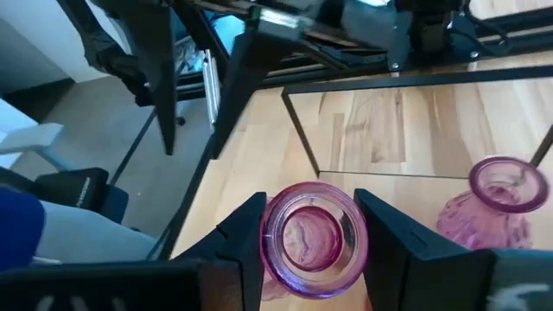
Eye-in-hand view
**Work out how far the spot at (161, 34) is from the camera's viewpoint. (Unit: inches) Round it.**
It's about 5 inches away.

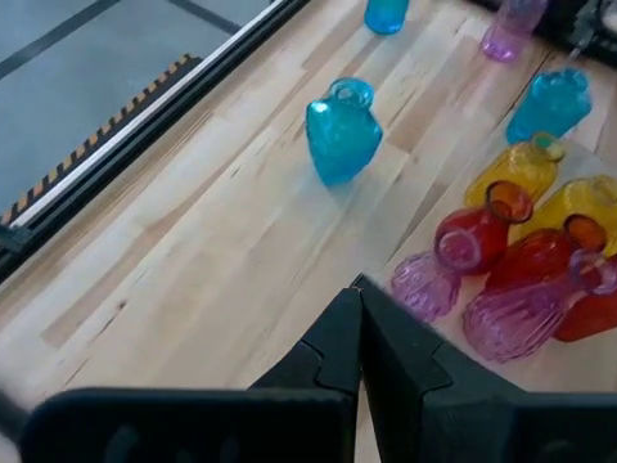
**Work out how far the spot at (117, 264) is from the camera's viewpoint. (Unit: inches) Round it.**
It's about 18 inches away.

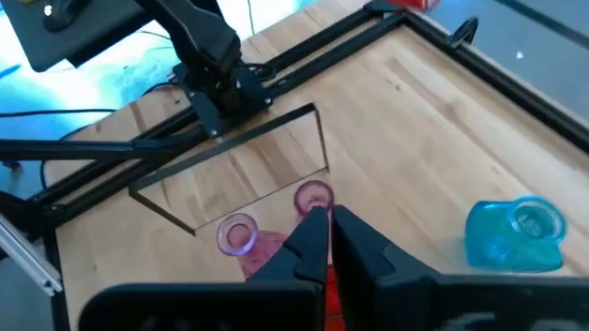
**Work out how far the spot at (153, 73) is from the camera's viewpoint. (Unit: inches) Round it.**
It's about 77 inches away.

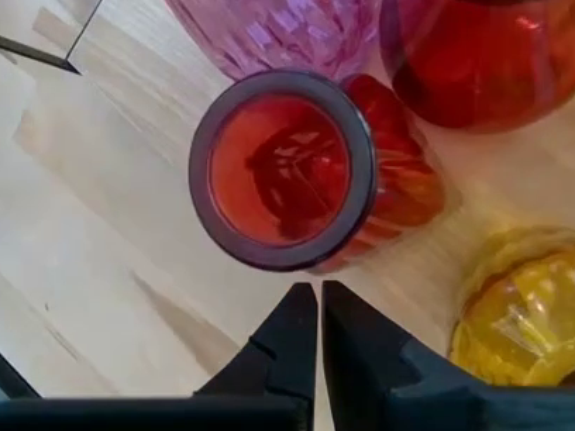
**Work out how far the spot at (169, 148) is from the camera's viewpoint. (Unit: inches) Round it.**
It's about 9 inches away.

